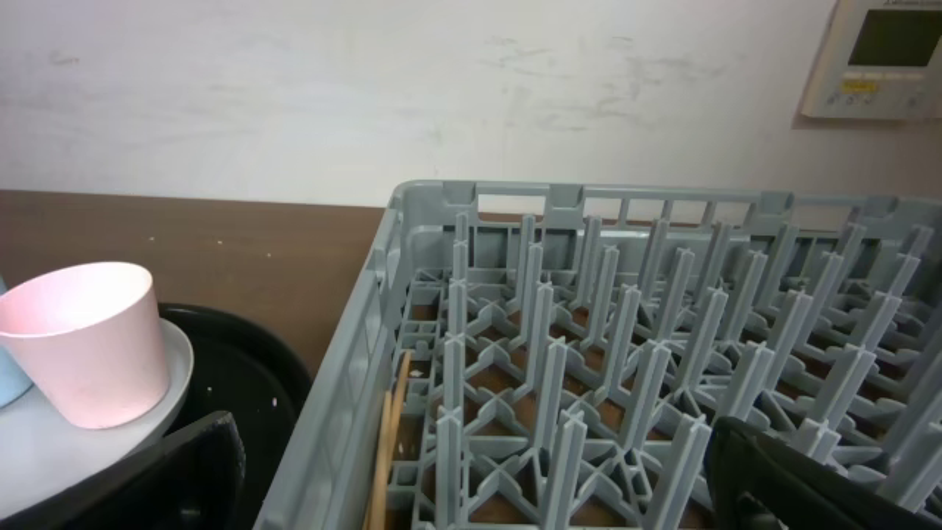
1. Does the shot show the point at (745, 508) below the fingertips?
yes
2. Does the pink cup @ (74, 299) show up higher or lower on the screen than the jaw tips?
higher
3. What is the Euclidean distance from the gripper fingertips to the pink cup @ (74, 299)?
approximately 32.2 cm
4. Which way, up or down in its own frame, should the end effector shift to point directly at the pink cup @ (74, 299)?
down
